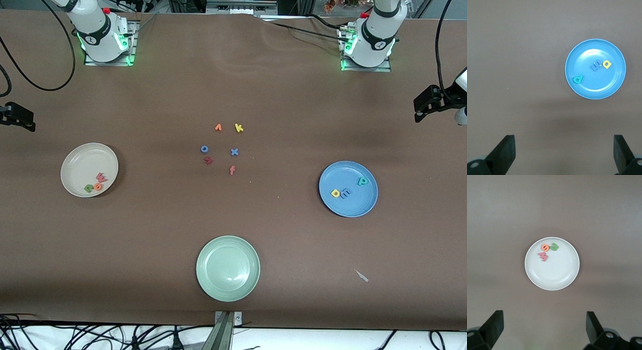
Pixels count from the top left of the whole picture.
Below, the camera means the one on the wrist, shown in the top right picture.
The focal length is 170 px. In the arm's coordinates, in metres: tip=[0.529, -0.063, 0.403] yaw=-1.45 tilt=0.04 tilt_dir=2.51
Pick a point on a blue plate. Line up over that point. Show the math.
Blue plate: at (599, 86)
Spot straight below the gripper: (575, 79)
Error right in the picture ≈ 0.080 m
Error up in the picture ≈ -0.025 m
Picture right, in the arm's axes = (cos(yaw), sin(yaw)) = (cos(-1.45), sin(-1.45)) = (0.121, -0.993)
Picture up, in the arm's axes = (-sin(yaw), cos(yaw)) = (0.993, 0.121)
Move = error right × picture right + error up × picture up = 0.080 × (0.121, -0.993) + (-0.025) × (0.993, 0.121) = (-0.015, -0.082) m
New position = tip + move = (0.529, -0.063) + (-0.015, -0.082) = (0.514, -0.145) m
Length of the move = √((-0.015)² + (-0.082)²) = 0.083 m
Lined up before the move (within 0.02 m)? 0.083 ≥ 0.02, so no
